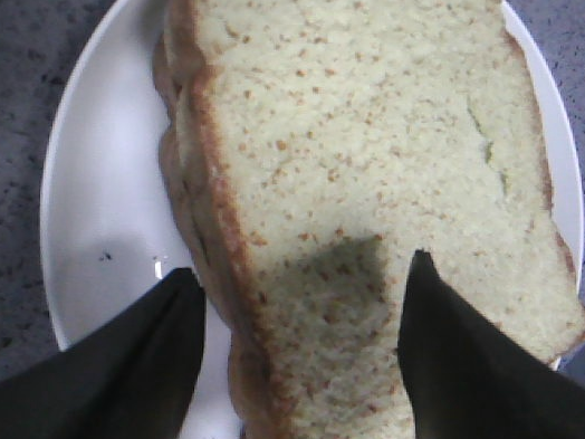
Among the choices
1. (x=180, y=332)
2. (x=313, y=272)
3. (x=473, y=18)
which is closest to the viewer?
(x=180, y=332)

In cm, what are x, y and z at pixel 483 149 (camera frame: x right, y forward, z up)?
(5.5, 15.5, 2.0)

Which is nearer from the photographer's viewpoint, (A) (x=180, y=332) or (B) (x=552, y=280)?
(A) (x=180, y=332)

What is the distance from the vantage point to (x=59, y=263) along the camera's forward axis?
12.7 cm

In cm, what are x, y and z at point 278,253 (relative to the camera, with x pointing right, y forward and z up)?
(-0.3, 12.6, -0.8)

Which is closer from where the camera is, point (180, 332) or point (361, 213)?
point (180, 332)

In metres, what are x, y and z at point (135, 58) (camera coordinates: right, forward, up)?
(-0.041, 0.143, 0.042)

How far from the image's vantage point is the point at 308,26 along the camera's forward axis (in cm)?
13.0

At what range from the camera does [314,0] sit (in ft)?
0.429

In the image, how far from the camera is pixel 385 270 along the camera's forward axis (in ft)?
0.456

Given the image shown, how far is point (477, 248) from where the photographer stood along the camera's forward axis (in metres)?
0.153

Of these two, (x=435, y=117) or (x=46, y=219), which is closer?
(x=46, y=219)

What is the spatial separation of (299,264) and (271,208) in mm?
15

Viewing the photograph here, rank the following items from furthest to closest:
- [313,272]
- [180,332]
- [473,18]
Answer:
[473,18] → [313,272] → [180,332]

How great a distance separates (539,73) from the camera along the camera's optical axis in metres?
0.196

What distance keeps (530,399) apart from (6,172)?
12.6cm

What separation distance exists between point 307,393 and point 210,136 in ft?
0.207

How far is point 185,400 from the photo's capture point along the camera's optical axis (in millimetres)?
113

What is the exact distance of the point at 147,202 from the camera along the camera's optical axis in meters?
0.150

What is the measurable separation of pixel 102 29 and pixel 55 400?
3.48 inches

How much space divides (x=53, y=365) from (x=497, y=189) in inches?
4.89

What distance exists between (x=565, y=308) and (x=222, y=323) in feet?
0.341

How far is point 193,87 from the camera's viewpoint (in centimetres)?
11.9
